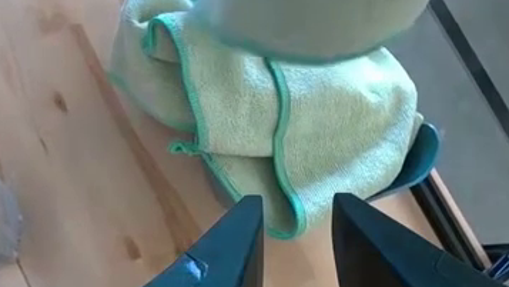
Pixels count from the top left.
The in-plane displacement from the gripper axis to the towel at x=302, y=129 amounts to 0.6 in right and 1.9 in down.
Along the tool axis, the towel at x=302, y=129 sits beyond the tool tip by 8.2 in.
